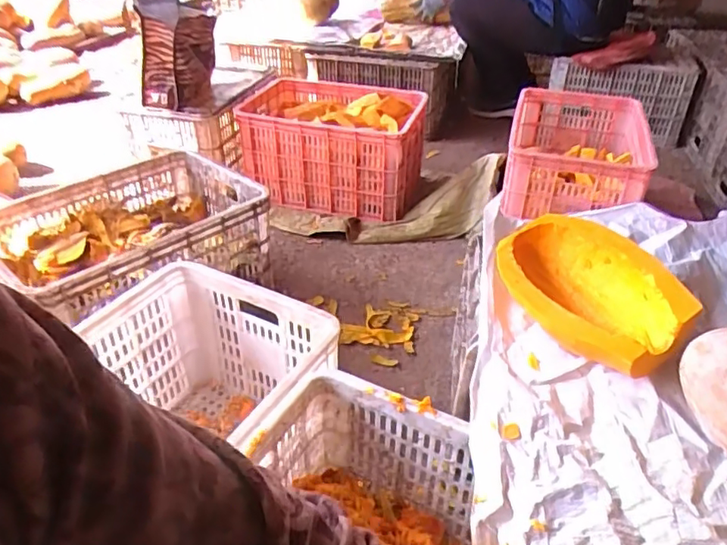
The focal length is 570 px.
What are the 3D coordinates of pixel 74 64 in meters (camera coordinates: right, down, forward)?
(-1.019, -0.734, 2.015)

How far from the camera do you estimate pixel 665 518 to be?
54.1 cm

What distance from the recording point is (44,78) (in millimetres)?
2005

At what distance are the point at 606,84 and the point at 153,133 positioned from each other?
60.38 inches

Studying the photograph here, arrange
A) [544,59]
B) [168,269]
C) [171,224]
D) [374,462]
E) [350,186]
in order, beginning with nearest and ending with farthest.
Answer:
1. [374,462]
2. [168,269]
3. [171,224]
4. [350,186]
5. [544,59]

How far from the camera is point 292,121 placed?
1469 millimetres

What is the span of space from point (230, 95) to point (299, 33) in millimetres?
517

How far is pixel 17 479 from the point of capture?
18.0 centimetres

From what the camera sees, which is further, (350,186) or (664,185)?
(664,185)

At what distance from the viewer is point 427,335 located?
4.396ft

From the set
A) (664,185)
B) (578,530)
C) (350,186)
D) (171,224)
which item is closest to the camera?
(578,530)

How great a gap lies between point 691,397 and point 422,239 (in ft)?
3.666

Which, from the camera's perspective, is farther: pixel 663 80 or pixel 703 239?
pixel 663 80

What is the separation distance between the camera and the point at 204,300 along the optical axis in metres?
1.016

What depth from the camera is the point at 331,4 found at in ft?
5.979

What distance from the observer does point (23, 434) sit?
0.588 ft

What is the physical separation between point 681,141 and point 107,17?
243.4 cm

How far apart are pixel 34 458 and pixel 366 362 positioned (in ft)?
3.623

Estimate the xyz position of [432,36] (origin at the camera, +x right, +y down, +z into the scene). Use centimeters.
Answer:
(25.8, -87.9, 212.8)

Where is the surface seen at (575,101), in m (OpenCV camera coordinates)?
(0.674, -0.546, 1.819)

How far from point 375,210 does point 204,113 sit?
541mm

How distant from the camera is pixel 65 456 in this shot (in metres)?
0.192

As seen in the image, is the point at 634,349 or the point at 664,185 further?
the point at 664,185
